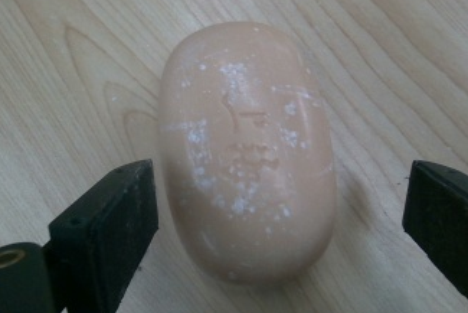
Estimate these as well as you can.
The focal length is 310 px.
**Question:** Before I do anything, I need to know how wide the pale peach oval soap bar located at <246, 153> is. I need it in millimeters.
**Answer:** The breadth of the pale peach oval soap bar located at <246, 153> is about 55 mm.

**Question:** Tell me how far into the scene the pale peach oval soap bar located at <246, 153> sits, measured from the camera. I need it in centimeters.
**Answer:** The estimated depth of the pale peach oval soap bar located at <246, 153> from the camera is 9.6 cm.

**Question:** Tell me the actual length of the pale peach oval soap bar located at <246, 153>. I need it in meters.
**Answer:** The true length of the pale peach oval soap bar located at <246, 153>, not its pixel size, is 0.086 m.

